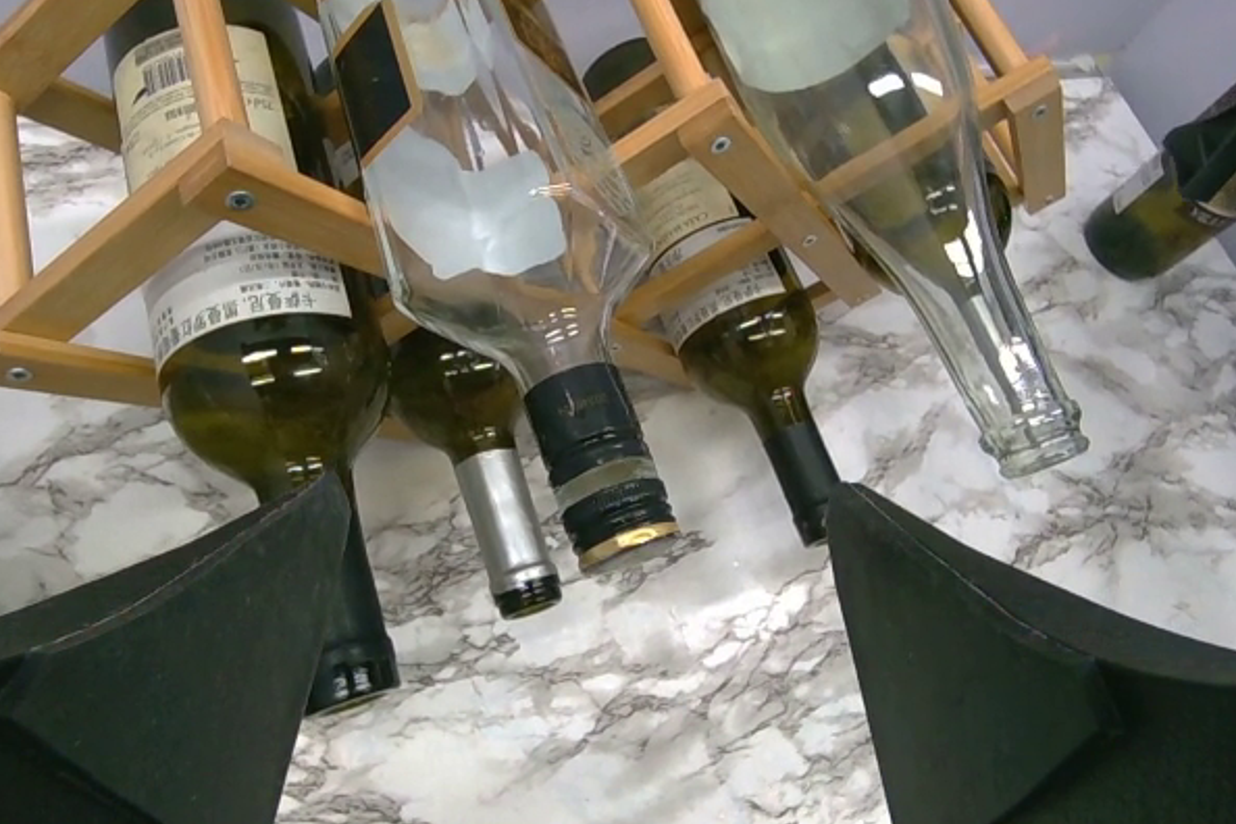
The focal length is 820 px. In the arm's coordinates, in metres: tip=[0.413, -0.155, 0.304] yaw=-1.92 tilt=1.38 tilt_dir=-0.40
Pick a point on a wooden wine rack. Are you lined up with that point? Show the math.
Wooden wine rack: pixel (265, 192)
Spot straight below the gripper: (454, 711)
Offset right in the image: about -0.080 m
Offset up in the image: about 0.100 m
Image right, in the arm's axes = (cos(yaw), sin(yaw)) = (cos(-1.92), sin(-1.92)) = (-0.342, -0.940)
Image up, in the arm's axes = (-sin(yaw), cos(yaw)) = (0.940, -0.342)
Move = offset right * image right + offset up * image up = -0.080 * (-0.342, -0.940) + 0.100 * (0.940, -0.342) = (0.121, 0.041) m
Goal = tip + move = (0.413, -0.155) + (0.121, 0.041) = (0.534, -0.114) m
Length of the move = sqrt(0.121^2 + 0.041^2) = 0.128 m
Lined up (within 0.02 m)? 0.128 >= 0.02, so no
